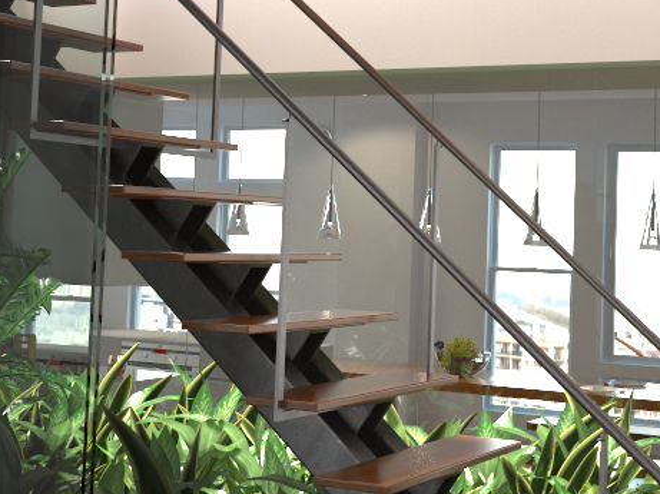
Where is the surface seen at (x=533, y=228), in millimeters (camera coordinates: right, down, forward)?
(568, -51, 3522)

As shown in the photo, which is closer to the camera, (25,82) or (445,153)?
(25,82)

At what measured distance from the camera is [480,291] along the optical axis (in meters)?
2.75

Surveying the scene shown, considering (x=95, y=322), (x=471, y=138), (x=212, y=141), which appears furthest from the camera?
(x=471, y=138)

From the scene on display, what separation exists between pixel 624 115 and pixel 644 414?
1.16 m

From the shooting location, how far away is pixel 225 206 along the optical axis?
5.85 meters

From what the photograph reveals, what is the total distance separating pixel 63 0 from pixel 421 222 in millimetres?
2535

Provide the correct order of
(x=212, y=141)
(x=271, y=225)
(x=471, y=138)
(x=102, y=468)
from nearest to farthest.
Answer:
(x=212, y=141), (x=102, y=468), (x=471, y=138), (x=271, y=225)

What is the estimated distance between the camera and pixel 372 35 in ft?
17.4

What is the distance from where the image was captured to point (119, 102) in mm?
6180

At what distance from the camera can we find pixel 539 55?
16.1 ft

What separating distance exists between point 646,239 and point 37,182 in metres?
2.58

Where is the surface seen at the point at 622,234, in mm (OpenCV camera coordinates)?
(1136, -48, 4881)

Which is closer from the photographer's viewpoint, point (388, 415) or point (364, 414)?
point (364, 414)

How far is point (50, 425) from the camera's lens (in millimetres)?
3061

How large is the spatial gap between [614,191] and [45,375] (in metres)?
2.59

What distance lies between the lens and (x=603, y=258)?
16.1 feet

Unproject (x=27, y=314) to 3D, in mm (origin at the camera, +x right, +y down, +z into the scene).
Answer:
(-714, 156, 3104)

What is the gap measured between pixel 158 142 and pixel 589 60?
1.88 meters

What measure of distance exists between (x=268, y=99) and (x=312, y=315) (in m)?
2.39

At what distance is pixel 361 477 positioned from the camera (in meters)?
2.98

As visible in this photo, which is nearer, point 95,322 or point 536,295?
point 95,322

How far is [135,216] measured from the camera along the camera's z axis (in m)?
3.59
